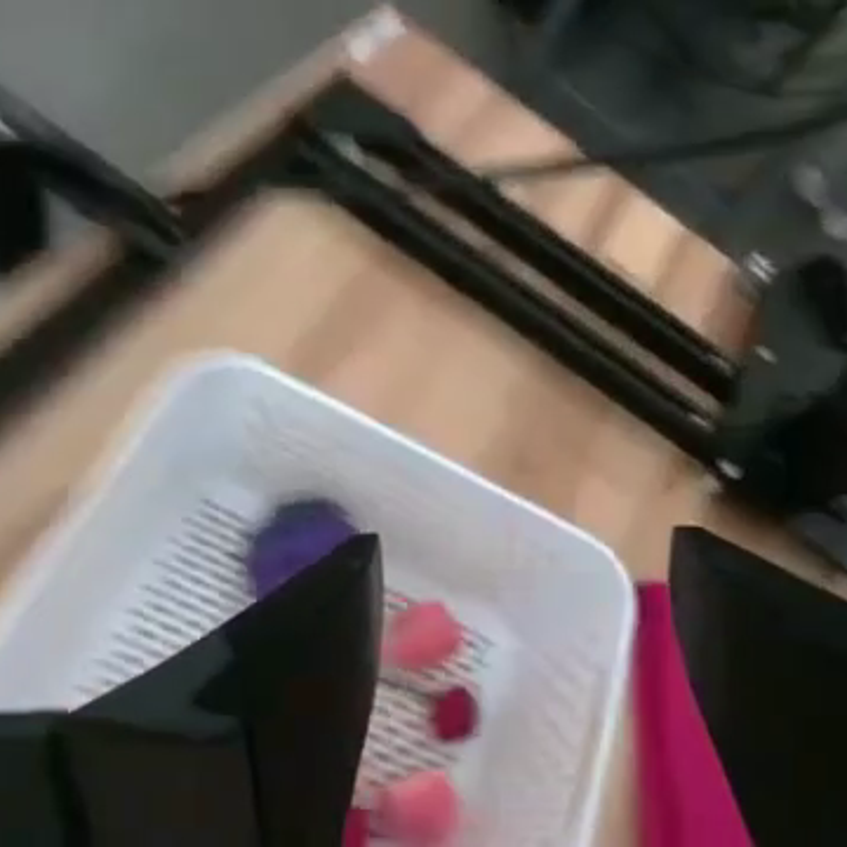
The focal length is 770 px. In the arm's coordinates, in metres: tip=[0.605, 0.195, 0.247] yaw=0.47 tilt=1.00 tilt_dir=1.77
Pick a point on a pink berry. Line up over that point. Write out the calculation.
Pink berry: at (457, 716)
Going straight down, the gripper lands at: (240, 799)
Error right in the picture ≈ 0.085 m
Error up in the picture ≈ 0.037 m
Picture right, in the arm's axes = (cos(yaw), sin(yaw)) = (cos(0.47), sin(0.47)) = (0.892, 0.453)
Picture up, in the arm's axes = (-sin(yaw), cos(yaw)) = (-0.453, 0.892)
Move = error right × picture right + error up × picture up = 0.085 × (0.892, 0.453) + 0.037 × (-0.453, 0.892) = (0.059, 0.072) m
Target = tip + move = (0.605, 0.195) + (0.059, 0.072) = (0.664, 0.267) m
Distance to move = √(0.059² + 0.072²) = 0.093 m
Lined up before moving (within 0.02 m)? 0.093 ≥ 0.02, so no
